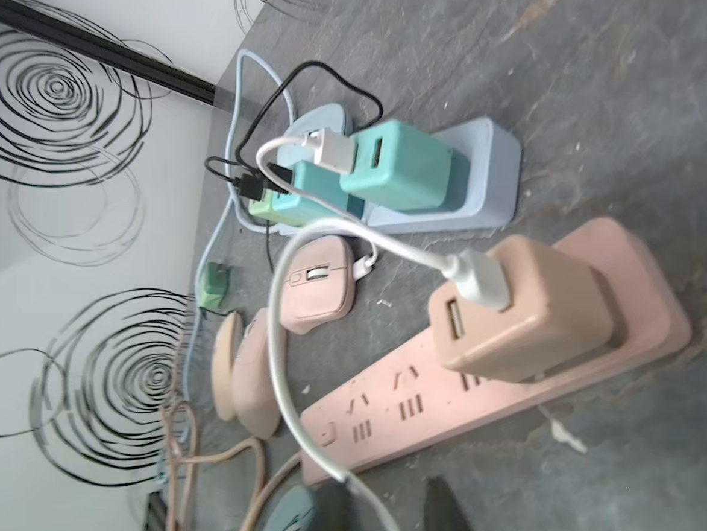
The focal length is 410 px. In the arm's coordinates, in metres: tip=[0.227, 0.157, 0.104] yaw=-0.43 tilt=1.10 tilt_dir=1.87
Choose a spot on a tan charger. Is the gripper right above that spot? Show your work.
Tan charger: pixel (521, 309)
Where the gripper would land: (597, 457)
Error right in the picture ≈ 0.023 m (measured in the arm's xy plane; from this camera angle, the point appears left of the landing spot)
Error up in the picture ≈ 0.041 m
Picture right, in the arm's axes = (cos(yaw), sin(yaw)) = (cos(-0.43), sin(-0.43)) = (0.909, -0.417)
Picture up, in the arm's axes = (-sin(yaw), cos(yaw)) = (0.417, 0.909)
Move = error right × picture right + error up × picture up = 0.023 × (0.909, -0.417) + 0.041 × (0.417, 0.909) = (0.038, 0.028) m
Goal = tip + move = (0.227, 0.157) + (0.038, 0.028) = (0.265, 0.185) m
Length of the move = √(0.038² + 0.028²) = 0.047 m
Lined up (within 0.02 m)? 0.047 ≥ 0.02, so no
